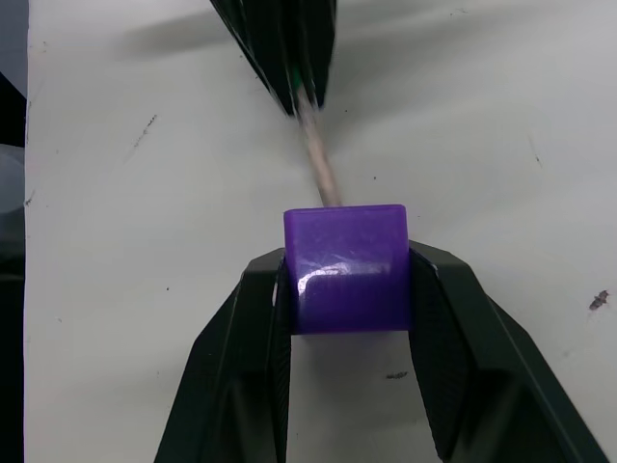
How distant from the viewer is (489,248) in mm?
110

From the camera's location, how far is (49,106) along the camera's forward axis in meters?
0.137

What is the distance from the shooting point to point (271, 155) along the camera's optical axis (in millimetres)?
123

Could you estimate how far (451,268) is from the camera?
74 mm

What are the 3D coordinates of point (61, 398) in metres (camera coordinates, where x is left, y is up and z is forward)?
(0.068, -0.047, 0.102)

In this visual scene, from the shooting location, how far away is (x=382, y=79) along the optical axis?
0.132 metres

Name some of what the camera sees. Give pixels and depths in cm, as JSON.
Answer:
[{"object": "small purple cube", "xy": [346, 267], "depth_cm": 8.3}]

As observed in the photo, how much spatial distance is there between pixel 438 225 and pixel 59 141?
5.15 inches

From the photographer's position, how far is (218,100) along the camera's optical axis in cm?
13.3

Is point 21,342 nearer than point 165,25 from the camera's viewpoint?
Yes

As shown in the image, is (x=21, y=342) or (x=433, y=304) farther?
(x=21, y=342)

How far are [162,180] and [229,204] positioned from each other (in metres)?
0.025

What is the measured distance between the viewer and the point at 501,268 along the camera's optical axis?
10.8cm

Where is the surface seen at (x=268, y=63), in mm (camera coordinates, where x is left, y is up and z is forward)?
(9, 39, 89)

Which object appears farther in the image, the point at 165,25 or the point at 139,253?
the point at 165,25

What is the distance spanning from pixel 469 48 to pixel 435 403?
0.122m

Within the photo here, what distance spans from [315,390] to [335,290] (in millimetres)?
28

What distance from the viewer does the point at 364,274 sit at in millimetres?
83
